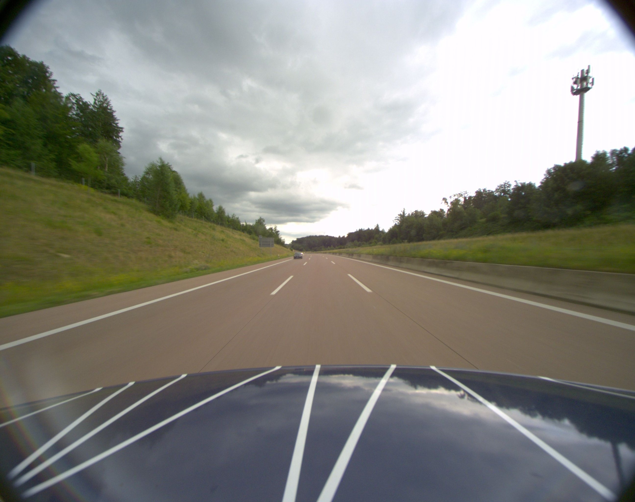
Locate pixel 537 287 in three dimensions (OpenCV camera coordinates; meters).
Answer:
(6.61, 1.01, 6.73)

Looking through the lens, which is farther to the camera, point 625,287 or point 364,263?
point 364,263

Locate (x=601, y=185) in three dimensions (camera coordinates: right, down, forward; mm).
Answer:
(49185, -11787, 38822)

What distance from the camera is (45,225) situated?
50.7 ft

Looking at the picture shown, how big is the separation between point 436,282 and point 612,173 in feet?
192

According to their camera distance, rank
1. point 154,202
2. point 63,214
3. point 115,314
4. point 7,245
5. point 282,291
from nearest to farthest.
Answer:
1. point 115,314
2. point 282,291
3. point 7,245
4. point 63,214
5. point 154,202

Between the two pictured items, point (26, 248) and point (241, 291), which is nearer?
point (241, 291)

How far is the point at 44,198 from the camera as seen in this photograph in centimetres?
1910

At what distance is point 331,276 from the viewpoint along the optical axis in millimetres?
13703

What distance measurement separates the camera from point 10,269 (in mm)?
10470

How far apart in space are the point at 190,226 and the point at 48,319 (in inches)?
1564

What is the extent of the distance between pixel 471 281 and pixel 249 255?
136 feet

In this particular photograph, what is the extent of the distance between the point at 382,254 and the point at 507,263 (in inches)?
600

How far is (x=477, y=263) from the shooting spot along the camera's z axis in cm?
955

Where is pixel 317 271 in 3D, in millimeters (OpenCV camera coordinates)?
(-67, 1423, 17751)

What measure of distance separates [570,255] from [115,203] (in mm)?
43029

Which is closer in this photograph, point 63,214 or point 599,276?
point 599,276

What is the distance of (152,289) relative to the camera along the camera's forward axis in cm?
1100

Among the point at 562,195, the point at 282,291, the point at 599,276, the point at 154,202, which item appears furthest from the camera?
the point at 562,195

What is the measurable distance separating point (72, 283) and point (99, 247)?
7.28m

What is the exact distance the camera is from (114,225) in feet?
73.2

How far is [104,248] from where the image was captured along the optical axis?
16.9 metres

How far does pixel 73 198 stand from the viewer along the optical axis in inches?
903
